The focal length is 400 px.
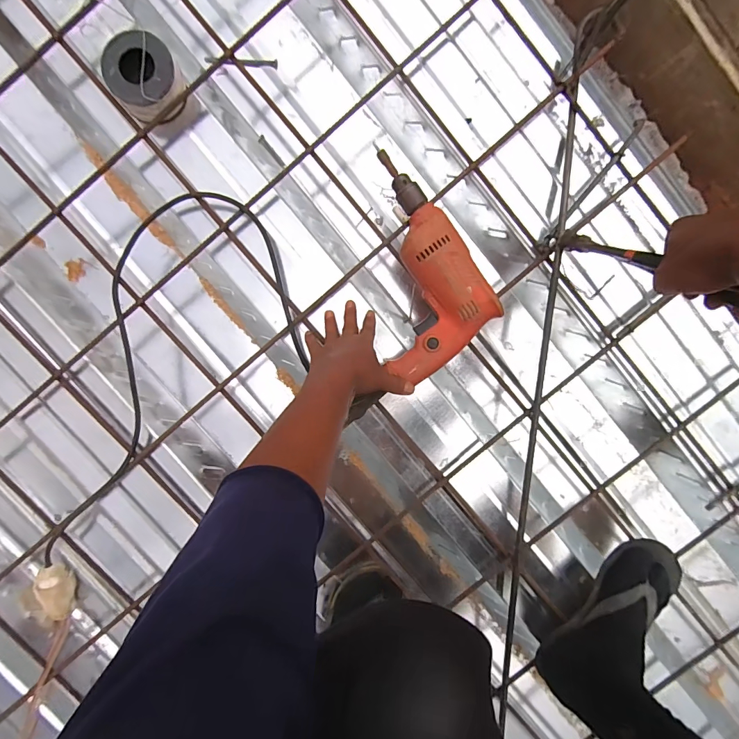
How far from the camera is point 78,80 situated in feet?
1.683

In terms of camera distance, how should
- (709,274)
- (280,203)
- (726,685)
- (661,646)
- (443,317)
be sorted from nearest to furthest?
(709,274)
(443,317)
(280,203)
(661,646)
(726,685)

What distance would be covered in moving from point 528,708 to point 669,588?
36.2cm

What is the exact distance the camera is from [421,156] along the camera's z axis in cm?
57.0

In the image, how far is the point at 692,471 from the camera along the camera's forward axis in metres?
0.596

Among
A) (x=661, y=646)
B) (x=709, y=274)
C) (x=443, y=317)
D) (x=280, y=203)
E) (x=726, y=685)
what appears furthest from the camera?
(x=726, y=685)

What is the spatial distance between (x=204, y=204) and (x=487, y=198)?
0.380 meters

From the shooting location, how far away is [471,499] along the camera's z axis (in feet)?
1.959

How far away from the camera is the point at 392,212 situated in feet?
1.943

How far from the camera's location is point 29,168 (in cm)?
57.2

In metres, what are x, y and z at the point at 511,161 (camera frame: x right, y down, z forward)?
(0.198, -0.289, 0.554)

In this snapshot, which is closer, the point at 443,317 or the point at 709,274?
the point at 709,274

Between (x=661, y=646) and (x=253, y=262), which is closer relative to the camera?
(x=253, y=262)

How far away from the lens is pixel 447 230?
0.483 m

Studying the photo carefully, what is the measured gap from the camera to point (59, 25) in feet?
1.629

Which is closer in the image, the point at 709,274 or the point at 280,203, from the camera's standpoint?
the point at 709,274

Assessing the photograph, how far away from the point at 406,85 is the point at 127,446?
61.8cm

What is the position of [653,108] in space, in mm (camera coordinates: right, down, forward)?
(417, -383, 584)

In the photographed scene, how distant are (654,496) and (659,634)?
0.766 feet

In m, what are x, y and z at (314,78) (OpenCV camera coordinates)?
(-0.080, -0.427, 0.586)

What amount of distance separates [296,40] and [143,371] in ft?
1.755

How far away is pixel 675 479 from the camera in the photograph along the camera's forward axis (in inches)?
24.36

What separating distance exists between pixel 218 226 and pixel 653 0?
62.2 cm
